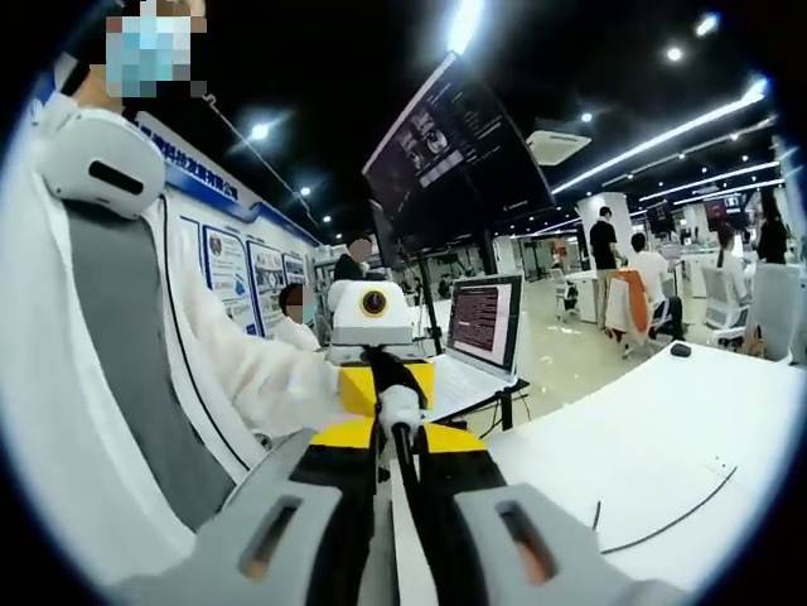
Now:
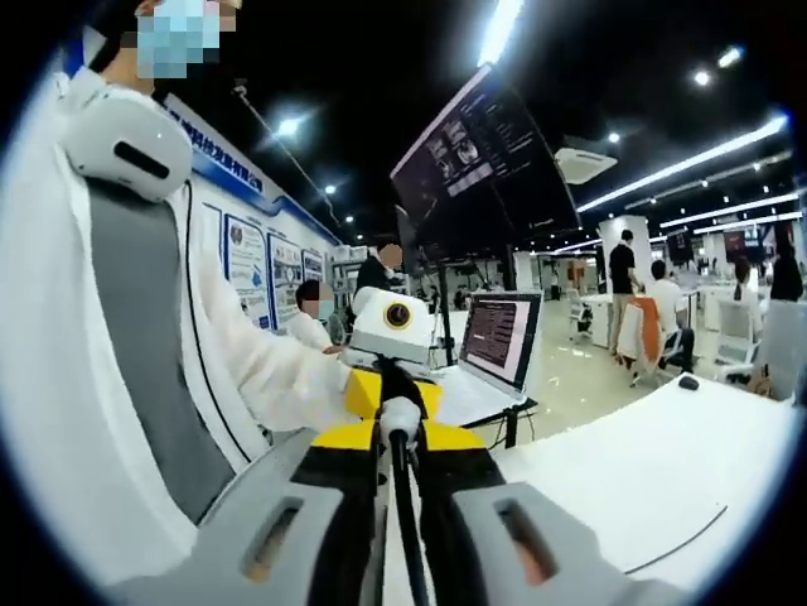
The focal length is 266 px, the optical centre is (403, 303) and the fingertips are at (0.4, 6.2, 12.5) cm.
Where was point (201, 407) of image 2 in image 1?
[194, 421]
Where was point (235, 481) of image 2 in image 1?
[235, 491]
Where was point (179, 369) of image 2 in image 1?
[169, 384]
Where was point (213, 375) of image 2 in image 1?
[204, 388]
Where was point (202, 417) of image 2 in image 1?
[197, 431]
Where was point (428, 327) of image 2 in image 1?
[411, 316]
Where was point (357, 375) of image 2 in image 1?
[347, 373]
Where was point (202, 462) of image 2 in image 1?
[200, 475]
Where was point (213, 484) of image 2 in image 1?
[213, 495]
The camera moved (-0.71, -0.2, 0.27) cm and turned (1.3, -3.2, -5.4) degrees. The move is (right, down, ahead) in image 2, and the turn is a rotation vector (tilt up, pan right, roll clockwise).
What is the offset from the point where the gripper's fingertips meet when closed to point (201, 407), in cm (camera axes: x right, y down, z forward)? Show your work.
In image 1: (194, 421)
Lens distortion: too large to triangulate
Depth ≈ 21.3 cm
Right of the camera ≈ -22.4 cm
Down from the camera ≈ 11.5 cm
From the fingertips = (right, down, depth) - fingertips = (-22.4, 11.5, 21.3) - (0.4, 6.2, 12.5) = (-22.8, 5.3, 8.8) cm
Between the fingers? no
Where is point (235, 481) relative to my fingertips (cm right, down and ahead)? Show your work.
In image 1: (235, 491)
Lens distortion: too large to triangulate
Depth ≈ 19.4 cm
Right of the camera ≈ -18.2 cm
Down from the camera ≈ 19.2 cm
From the fingertips = (right, down, depth) - fingertips = (-18.2, 19.2, 19.4) - (0.4, 6.2, 12.5) = (-18.6, 13.0, 6.9) cm
Between the fingers? no
